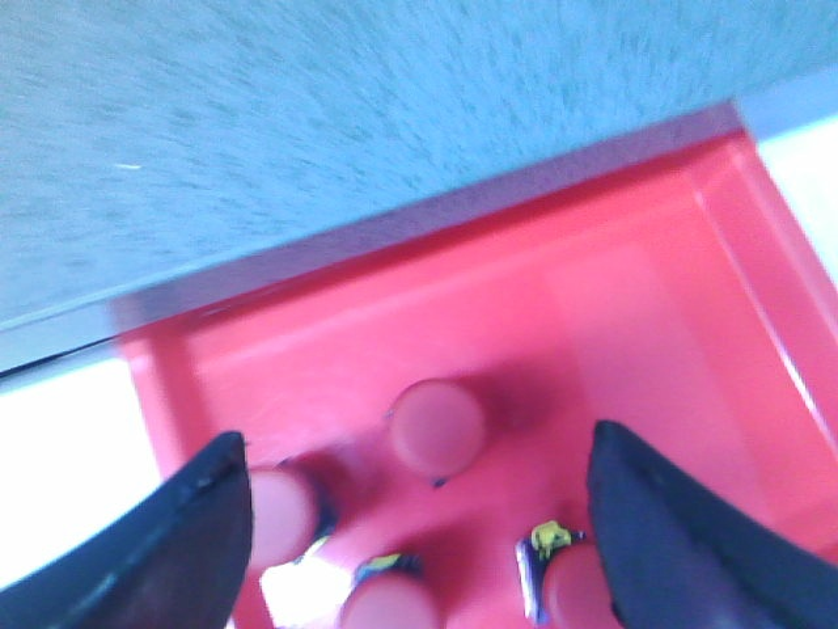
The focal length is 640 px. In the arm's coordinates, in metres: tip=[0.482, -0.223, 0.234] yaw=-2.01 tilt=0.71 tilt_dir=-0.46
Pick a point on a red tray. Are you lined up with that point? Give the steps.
Red tray: pixel (656, 295)
Spot straight below the gripper: (423, 513)
Error right in the image: about 0.123 m
Error up in the image: about 0.105 m
Image right, in the arm's axes = (cos(yaw), sin(yaw)) = (cos(-2.01), sin(-2.01)) = (-0.425, -0.905)
Image up, in the arm's axes = (-sin(yaw), cos(yaw)) = (0.905, -0.425)
Move = error right * image right + error up * image up = 0.123 * (-0.425, -0.905) + 0.105 * (0.905, -0.425) = (0.043, -0.156) m
New position = tip + move = (0.482, -0.223) + (0.043, -0.156) = (0.525, -0.379) m
Length of the move = sqrt(0.043^2 + (-0.156)^2) = 0.162 m
Lined up (within 0.02 m)? 0.162 >= 0.02, so no
